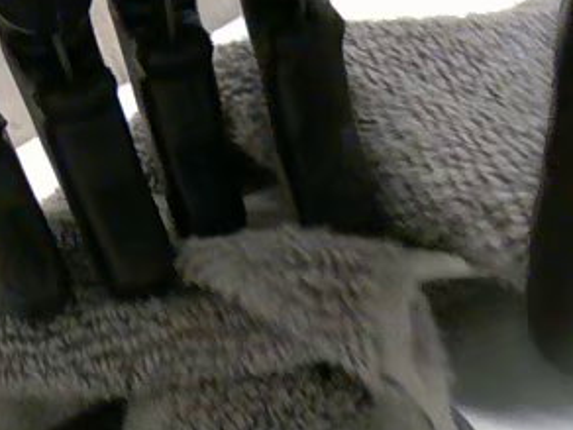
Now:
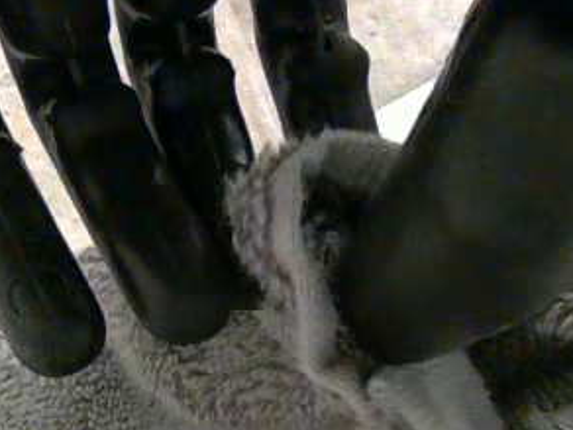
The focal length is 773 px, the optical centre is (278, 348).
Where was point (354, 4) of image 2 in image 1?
out of view
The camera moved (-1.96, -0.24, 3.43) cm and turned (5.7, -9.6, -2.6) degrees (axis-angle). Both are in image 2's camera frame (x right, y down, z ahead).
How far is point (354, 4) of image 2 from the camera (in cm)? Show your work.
Match in image 1: out of view, so can't triangulate
Depth ≈ 59.6 cm
